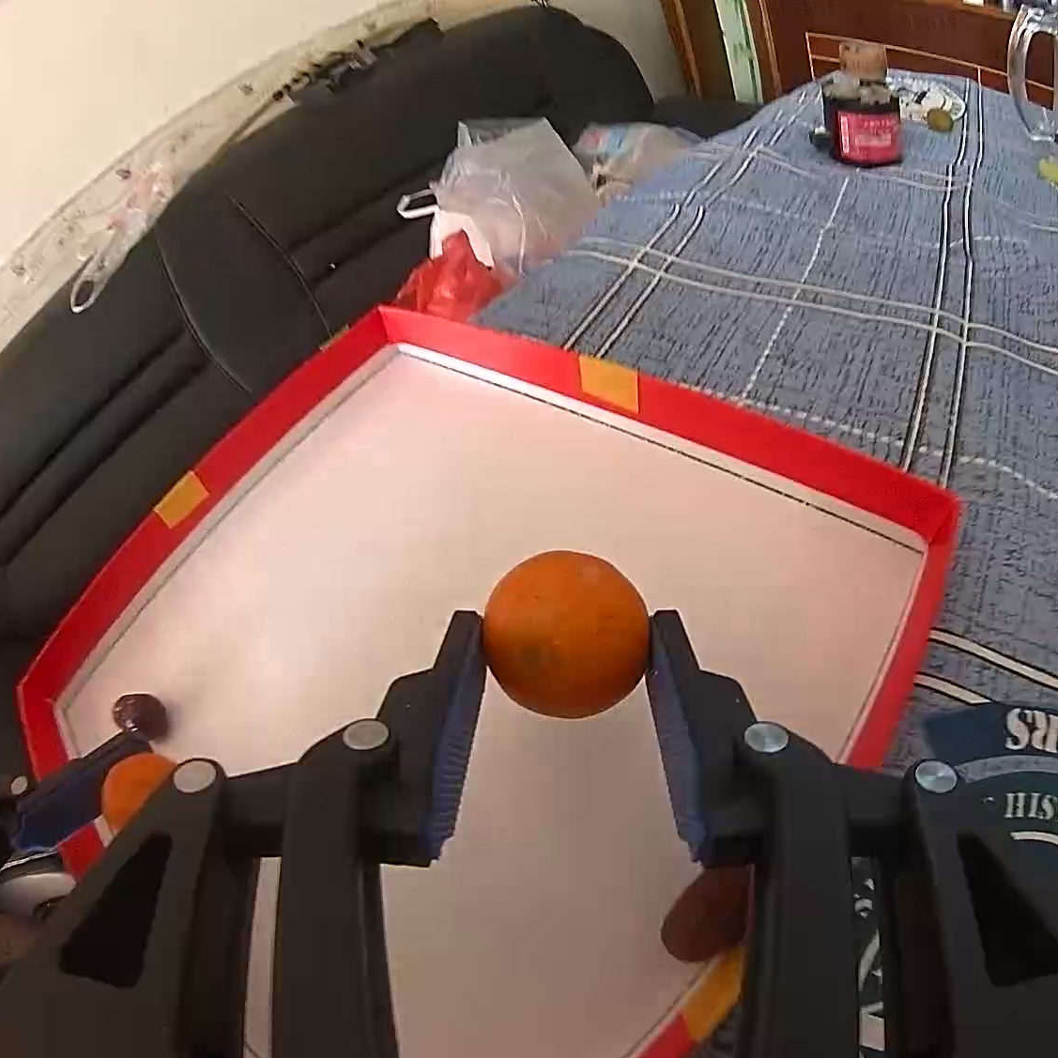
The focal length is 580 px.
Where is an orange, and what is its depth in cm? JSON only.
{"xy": [565, 621], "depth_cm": 10.5}
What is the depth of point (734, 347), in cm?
23.6
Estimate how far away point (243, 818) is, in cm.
6.3
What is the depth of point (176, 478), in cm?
82.1
